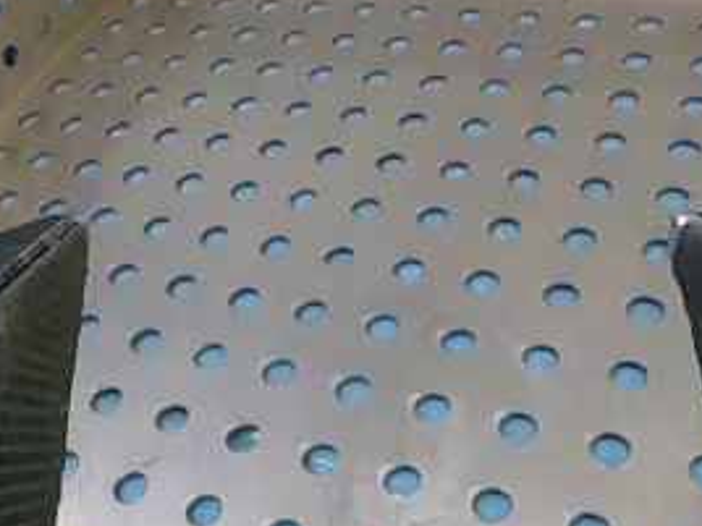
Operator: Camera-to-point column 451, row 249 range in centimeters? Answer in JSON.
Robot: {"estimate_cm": 20.6}
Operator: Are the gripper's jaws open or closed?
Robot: Open
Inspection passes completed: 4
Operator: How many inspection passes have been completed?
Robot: Four inspection passes have been completed.
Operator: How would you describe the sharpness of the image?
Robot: The image is somewhat soft and lacks fine detail.
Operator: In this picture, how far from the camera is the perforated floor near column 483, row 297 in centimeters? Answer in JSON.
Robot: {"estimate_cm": 19.6}
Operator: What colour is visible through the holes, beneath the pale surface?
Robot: Light blue
